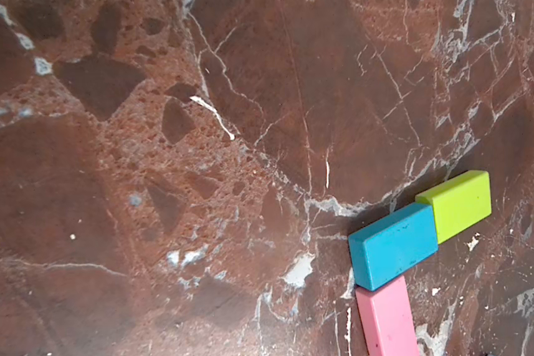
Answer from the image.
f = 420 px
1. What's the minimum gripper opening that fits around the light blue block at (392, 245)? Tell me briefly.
Roughly 34 millimetres.
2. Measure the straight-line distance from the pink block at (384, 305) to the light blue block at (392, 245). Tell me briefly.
~33 millimetres
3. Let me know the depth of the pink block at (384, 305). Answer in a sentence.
I'd estimate 247 millimetres.
